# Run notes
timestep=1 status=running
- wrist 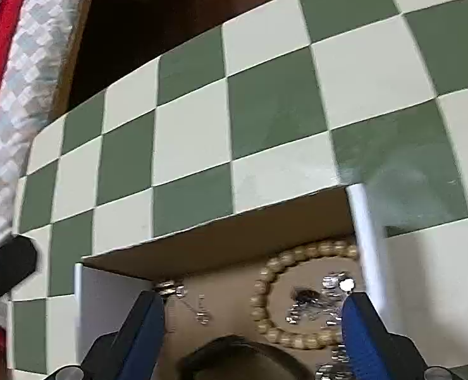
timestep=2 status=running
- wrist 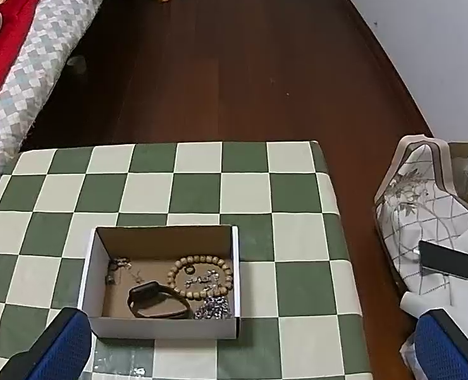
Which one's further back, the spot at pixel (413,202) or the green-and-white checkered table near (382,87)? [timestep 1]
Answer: the green-and-white checkered table near (382,87)
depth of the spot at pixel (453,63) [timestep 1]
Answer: 21.9 cm
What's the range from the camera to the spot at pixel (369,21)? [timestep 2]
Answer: 173.7 cm
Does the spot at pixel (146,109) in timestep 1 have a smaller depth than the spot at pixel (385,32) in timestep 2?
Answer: yes
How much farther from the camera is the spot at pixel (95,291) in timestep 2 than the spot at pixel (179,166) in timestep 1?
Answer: 13.6 cm
